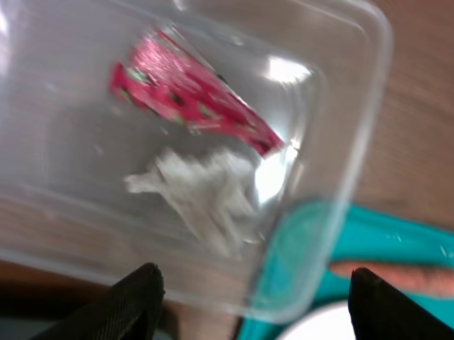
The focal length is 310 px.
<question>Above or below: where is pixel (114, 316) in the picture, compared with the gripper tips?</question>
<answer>below</answer>
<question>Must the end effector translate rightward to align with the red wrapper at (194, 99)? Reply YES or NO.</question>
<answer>NO</answer>
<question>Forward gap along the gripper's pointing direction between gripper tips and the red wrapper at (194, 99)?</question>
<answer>6.0 in</answer>
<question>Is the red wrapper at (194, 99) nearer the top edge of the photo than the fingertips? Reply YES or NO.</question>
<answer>YES</answer>
